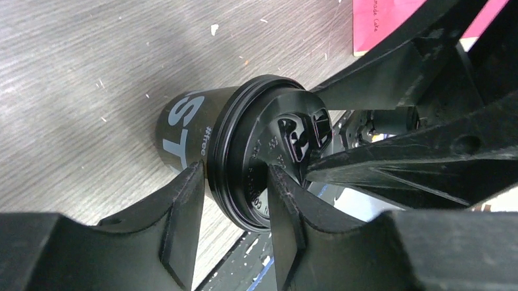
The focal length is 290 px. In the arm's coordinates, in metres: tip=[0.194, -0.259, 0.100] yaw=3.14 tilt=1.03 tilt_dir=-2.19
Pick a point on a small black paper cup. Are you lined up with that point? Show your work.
Small black paper cup: pixel (181, 130)
Where the gripper would land if lowered vertically: (234, 169)
Gap right in the picture ≈ -0.003 m
Gap up in the picture ≈ 0.018 m
Picture right, in the arm's axes = (cos(yaw), sin(yaw)) = (cos(3.14), sin(3.14)) = (-1.000, 0.002)
Picture up, in the arm's axes = (-sin(yaw), cos(yaw)) = (-0.002, -1.000)
Move = gap right × picture right + gap up × picture up = -0.003 × (-1.000, 0.002) + 0.018 × (-0.002, -1.000) = (0.003, -0.018) m
Target = tip + move = (0.194, -0.259) + (0.003, -0.018) = (0.197, -0.277) m
Length of the move = √(0.003² + (-0.018)²) = 0.018 m
Lined up (within 0.02 m)? 0.018 < 0.02, so yes
